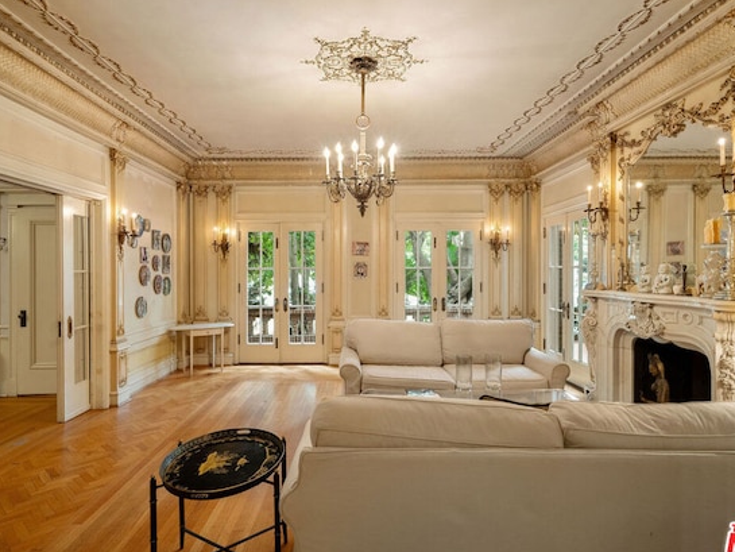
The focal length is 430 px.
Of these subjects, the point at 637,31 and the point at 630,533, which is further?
the point at 637,31

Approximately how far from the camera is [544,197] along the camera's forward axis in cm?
630

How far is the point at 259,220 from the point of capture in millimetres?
6618

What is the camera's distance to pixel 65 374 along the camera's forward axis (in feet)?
13.2

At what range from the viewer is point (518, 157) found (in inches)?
252

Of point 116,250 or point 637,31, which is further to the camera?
point 116,250

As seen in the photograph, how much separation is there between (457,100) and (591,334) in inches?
107

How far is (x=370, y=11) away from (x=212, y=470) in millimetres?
2843

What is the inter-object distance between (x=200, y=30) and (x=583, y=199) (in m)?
4.36

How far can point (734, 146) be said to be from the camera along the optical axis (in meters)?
2.86

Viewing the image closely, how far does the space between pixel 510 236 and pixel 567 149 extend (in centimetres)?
159

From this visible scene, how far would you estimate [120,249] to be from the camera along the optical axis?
470 centimetres

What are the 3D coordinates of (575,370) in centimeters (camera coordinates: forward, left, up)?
(541, -260, -118)

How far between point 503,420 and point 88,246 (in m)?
4.52

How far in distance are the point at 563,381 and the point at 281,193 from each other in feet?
15.5

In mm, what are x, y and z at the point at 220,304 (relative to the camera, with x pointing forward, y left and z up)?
(6585, 2286, -440)

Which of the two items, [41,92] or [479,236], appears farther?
[479,236]

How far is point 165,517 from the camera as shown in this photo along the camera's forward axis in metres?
2.46

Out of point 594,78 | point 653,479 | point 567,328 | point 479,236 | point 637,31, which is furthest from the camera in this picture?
point 479,236

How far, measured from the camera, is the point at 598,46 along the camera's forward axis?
333 centimetres

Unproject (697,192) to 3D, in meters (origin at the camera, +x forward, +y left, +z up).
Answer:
(3.20, -2.42, 0.61)

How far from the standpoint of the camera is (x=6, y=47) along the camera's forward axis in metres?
3.03

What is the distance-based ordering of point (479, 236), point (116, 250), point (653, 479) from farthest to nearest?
1. point (479, 236)
2. point (116, 250)
3. point (653, 479)
